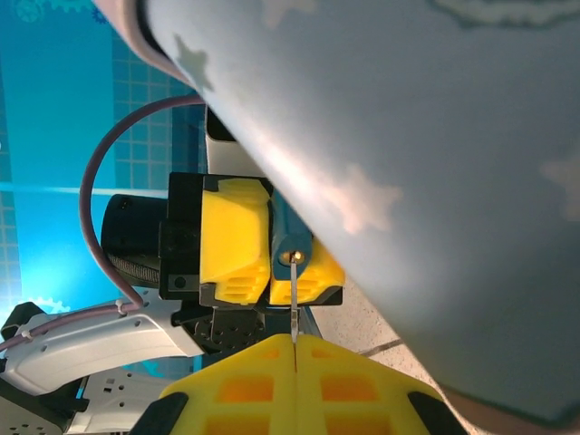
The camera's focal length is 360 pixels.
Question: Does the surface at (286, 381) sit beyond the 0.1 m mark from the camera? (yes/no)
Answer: No.

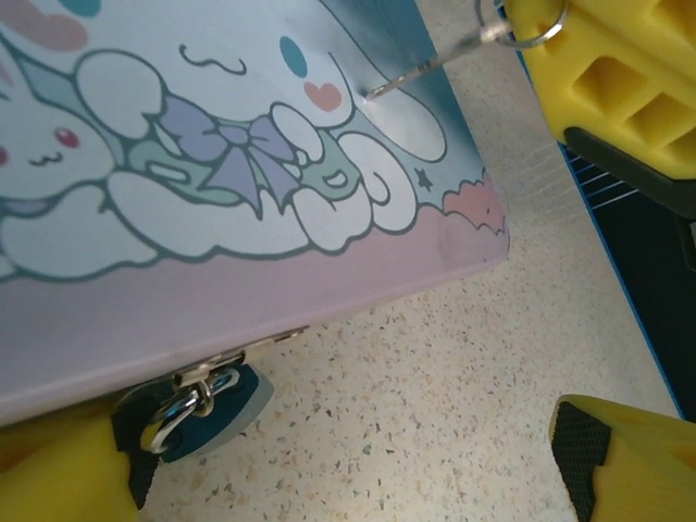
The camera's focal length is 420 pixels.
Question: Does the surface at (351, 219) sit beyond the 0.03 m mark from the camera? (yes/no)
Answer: Yes.

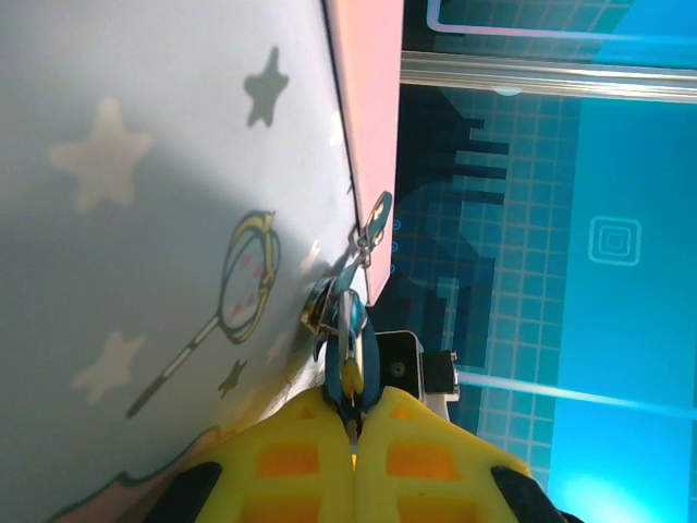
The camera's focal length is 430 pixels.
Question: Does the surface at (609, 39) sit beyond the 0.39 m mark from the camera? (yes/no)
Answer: Yes.

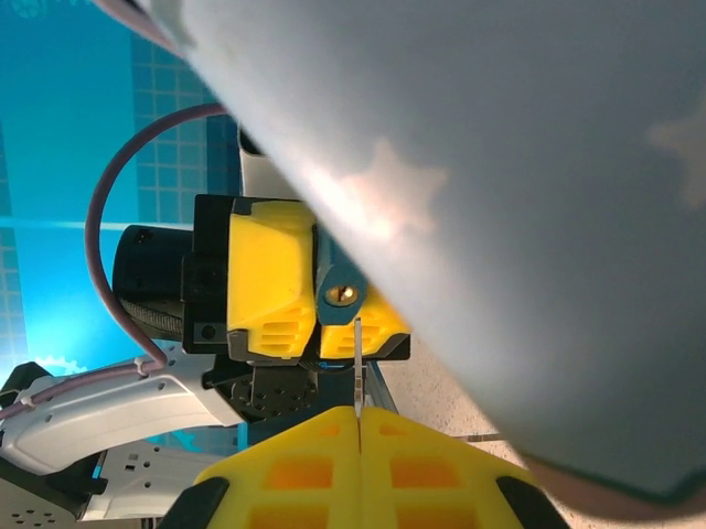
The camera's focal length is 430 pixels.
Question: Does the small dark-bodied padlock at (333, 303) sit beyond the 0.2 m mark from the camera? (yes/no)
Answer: No.

